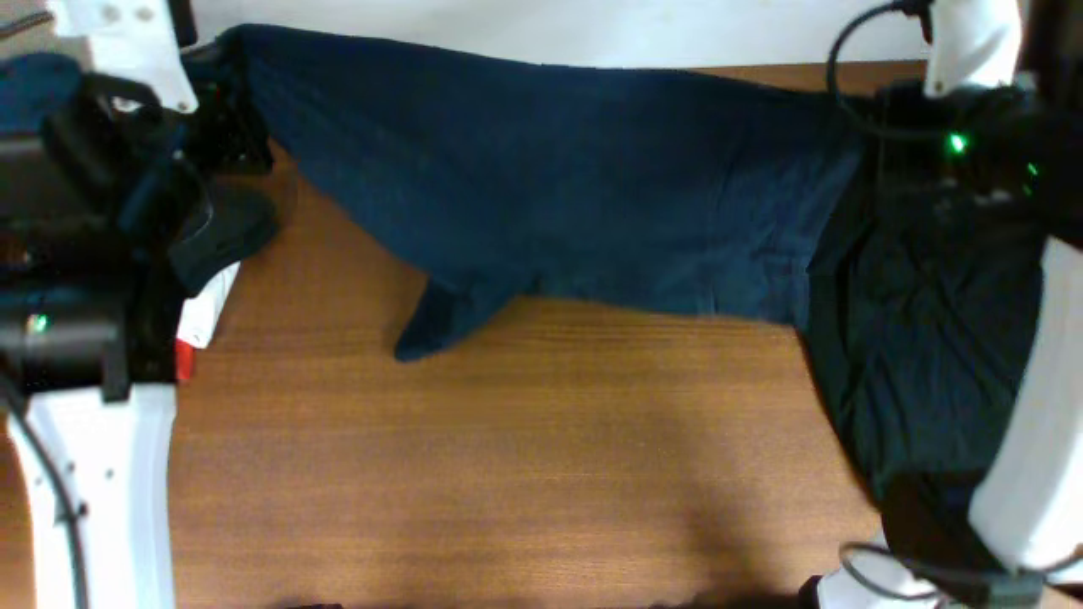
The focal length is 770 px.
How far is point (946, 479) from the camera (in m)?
0.48
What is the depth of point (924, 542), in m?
0.47
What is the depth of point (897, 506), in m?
0.51
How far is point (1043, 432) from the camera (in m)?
0.39
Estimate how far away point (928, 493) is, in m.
0.47
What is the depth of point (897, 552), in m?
0.51
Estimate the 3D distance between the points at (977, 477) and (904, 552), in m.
0.07
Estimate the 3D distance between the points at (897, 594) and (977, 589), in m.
0.16
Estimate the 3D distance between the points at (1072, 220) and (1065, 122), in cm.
4.5
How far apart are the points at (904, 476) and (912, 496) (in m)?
0.01
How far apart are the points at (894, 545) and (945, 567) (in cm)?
6.5
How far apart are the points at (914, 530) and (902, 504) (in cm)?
1.9
